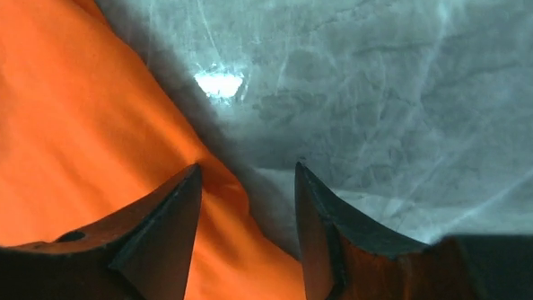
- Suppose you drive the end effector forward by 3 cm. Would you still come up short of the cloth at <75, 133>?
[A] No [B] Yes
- A
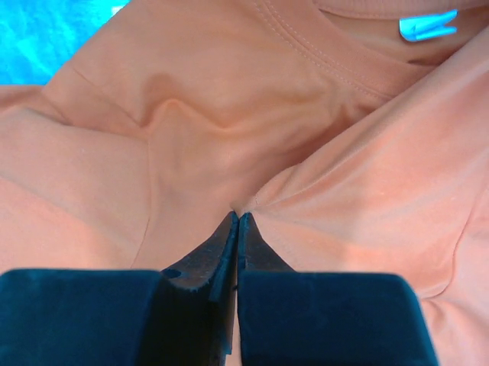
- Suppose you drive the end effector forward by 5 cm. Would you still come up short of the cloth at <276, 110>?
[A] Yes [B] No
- A
